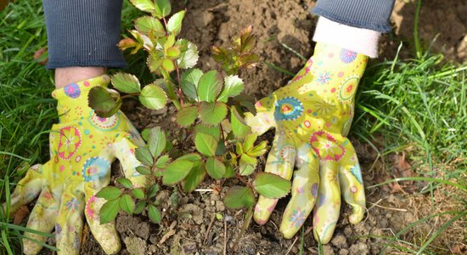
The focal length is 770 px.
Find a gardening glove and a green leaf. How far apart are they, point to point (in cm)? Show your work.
Gardening glove: at (315, 141), depth ≈ 89.0 cm
Green leaf: at (272, 185), depth ≈ 73.9 cm
Gap across the image ≈ 7.0 cm
Depth gap = 89.0 − 73.9 = 15.1 cm
Total distance = √(gap across the image² + depth gap²) = √(7.0² + 15.1²) = 16.6 cm
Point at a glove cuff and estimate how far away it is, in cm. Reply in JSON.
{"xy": [347, 36], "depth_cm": 91.2}
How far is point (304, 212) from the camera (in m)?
0.839
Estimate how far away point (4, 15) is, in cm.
104.2
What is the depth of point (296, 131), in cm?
89.2
